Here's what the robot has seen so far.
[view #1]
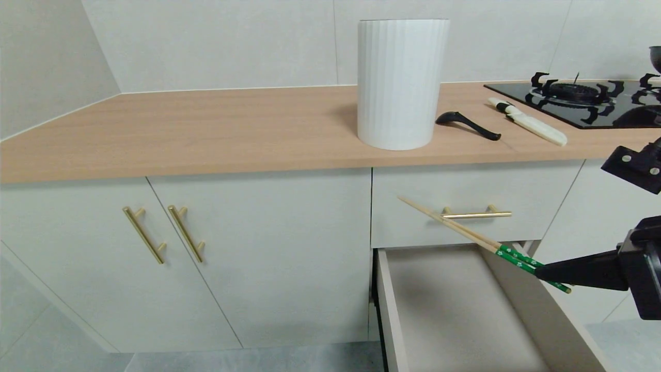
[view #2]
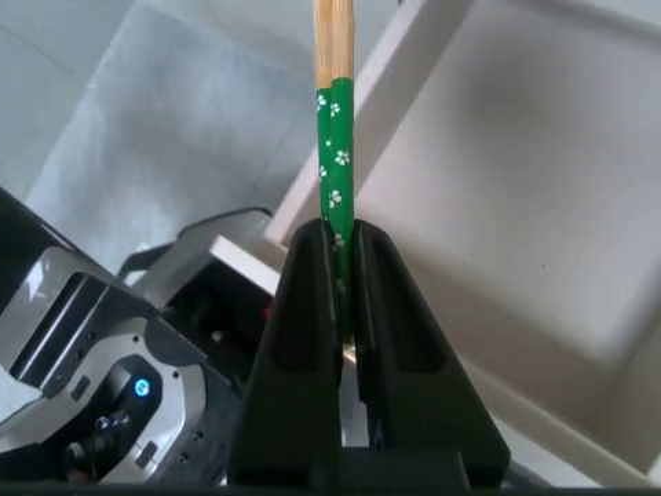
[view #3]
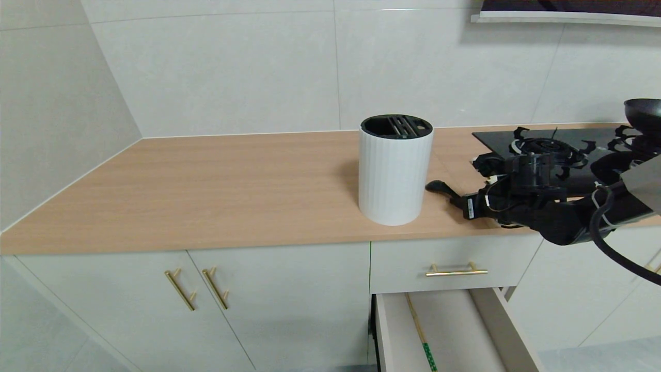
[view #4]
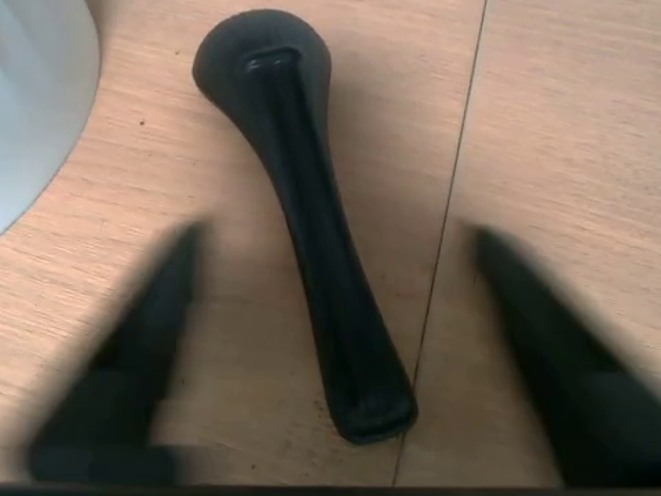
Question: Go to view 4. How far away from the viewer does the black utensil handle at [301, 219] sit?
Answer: 0.119 m from the camera.

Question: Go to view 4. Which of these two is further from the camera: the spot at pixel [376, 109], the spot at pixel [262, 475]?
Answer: The more distant is the spot at pixel [376, 109].

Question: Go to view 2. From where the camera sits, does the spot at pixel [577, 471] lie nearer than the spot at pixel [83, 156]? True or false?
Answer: True.

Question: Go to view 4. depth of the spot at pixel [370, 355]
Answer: Roughly 0.111 m from the viewpoint.

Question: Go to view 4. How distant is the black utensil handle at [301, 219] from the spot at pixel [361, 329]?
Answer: My estimate is 0.032 m.

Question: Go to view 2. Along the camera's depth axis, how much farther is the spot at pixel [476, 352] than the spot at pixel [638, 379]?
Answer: The gap is 0.075 m.

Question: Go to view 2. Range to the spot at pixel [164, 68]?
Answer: That's 1.036 m.

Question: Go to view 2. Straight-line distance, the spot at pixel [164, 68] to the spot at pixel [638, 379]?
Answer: The distance is about 1.065 m.

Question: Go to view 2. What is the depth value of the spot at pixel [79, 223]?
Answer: That's 1.126 m.

